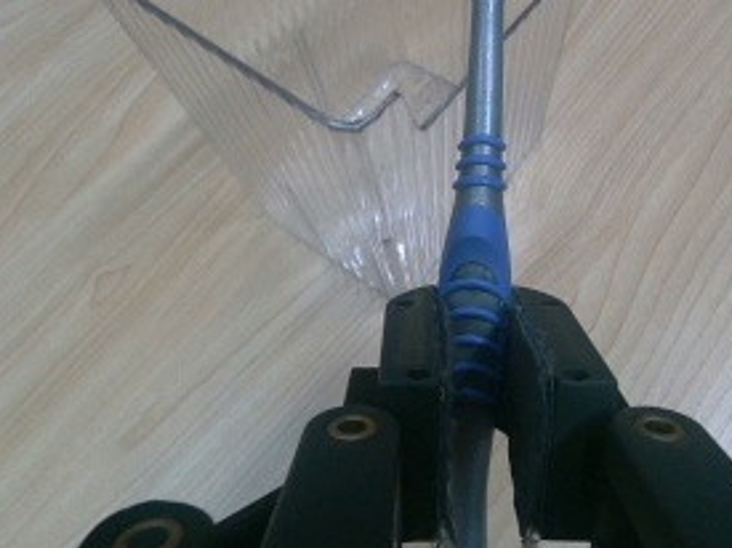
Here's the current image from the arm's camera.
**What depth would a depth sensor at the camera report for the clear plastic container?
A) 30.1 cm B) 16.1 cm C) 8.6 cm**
B) 16.1 cm

